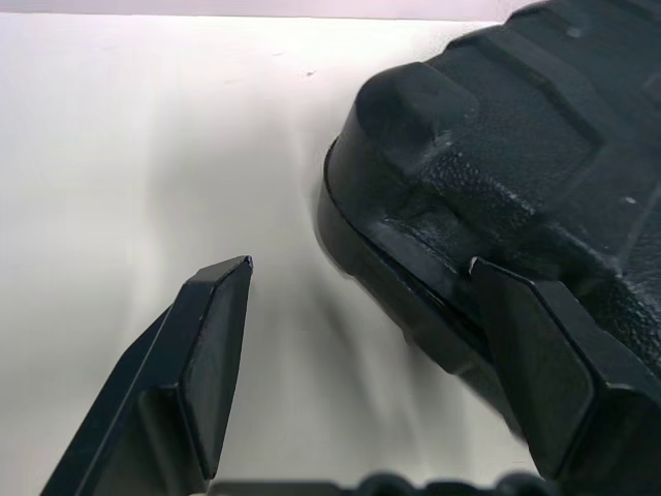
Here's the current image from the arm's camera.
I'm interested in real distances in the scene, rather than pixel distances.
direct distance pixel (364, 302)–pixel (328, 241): 1 inch.
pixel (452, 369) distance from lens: 4 inches.
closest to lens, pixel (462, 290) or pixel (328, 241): Pixel (462, 290).
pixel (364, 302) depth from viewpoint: 5 inches.
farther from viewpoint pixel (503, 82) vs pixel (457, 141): Pixel (503, 82).
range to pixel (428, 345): 5 inches.
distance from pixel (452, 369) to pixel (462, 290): 1 inch.
